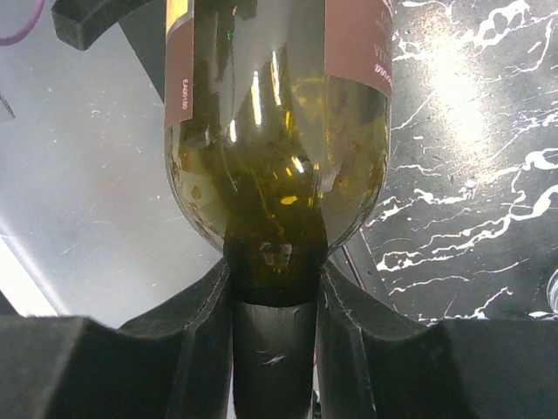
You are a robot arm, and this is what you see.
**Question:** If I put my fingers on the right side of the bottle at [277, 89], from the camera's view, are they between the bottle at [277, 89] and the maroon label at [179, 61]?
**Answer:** no

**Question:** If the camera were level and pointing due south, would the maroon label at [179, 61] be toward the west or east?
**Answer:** east

